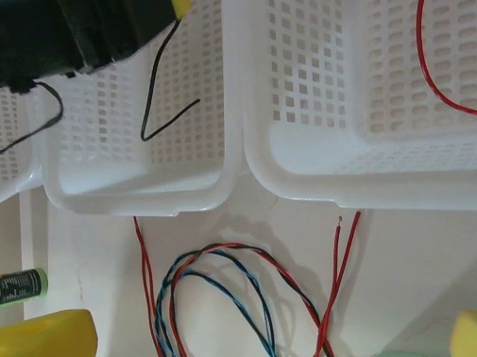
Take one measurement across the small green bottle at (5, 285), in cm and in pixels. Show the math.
True size ≈ 4.5 cm
Edge pixels: (3, 275), (9, 303)
Size in pixels = √((9 - 3)² + (303 - 275)²) = 29 px
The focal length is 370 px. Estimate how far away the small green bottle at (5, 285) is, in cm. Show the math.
Distance from the camera = focal length × true size / size in pixels = 370 × 4.5 / 29 = 57.4 cm
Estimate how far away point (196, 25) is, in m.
0.388
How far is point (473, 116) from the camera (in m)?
0.250
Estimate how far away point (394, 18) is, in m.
0.273
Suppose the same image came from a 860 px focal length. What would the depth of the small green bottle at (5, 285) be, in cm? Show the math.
Distance from the camera = focal length × true size / size in pixels = 860 × 4.5 / 29 = 133.4 cm
